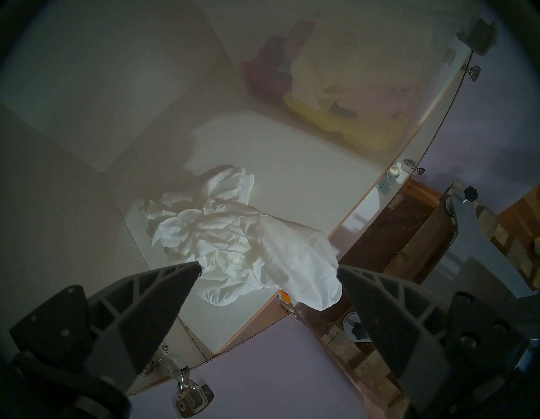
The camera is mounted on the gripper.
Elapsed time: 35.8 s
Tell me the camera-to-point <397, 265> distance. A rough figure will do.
The estimated depth of point <397, 265> from the camera is 77 centimetres.

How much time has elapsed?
35.8 s

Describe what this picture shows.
A two-fingered gripper reaches toward a crumpled white cloth at the edge of a pale cabinet shelf, with a see-through container of colourful fabric behind it.

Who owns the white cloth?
Can't tell from the photo.

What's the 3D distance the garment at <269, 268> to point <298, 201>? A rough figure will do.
The direct distance between the garment at <269, 268> and point <298, 201> works out to 12 centimetres.

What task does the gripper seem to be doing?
Handling cloth in a cabinet.

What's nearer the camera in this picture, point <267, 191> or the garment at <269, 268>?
Point <267, 191> and the garment at <269, 268> differ in depth, and the closer of them is the garment at <269, 268>.

